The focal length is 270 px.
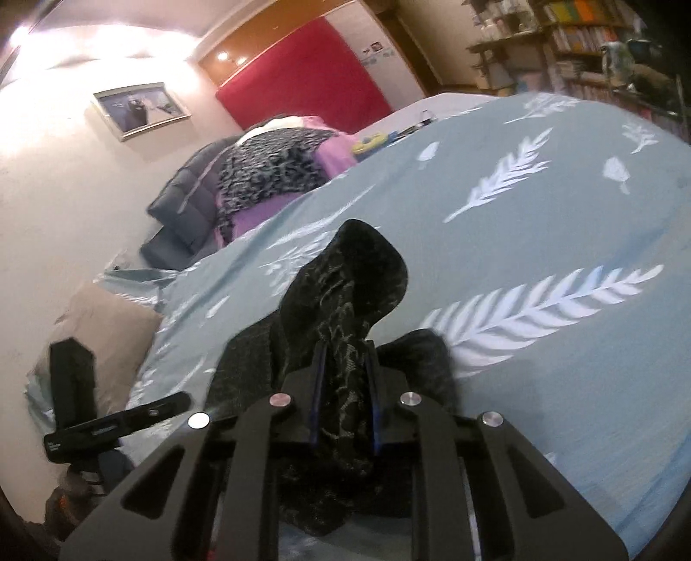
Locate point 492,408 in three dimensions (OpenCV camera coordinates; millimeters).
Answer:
(111, 93, 158)

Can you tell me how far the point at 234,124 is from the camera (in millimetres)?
2971

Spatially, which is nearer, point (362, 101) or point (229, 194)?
point (229, 194)

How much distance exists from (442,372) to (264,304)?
0.382 metres

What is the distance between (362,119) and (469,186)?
3.139 m

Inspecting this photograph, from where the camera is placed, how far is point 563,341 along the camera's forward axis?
15.4 centimetres

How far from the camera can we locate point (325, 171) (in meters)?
1.025

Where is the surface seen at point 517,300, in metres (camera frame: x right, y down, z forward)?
(0.166, 0.016, 0.214)

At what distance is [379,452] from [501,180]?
0.429 meters

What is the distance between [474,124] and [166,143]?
2.315m

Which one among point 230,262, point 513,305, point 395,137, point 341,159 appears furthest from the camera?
point 395,137

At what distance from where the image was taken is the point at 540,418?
0.415 ft

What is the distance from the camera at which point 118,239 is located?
1.100 metres

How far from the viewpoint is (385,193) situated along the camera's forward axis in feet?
1.744

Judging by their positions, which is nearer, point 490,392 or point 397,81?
point 490,392

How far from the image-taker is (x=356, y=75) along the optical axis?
2560 mm

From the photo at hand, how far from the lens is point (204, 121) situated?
2.310m
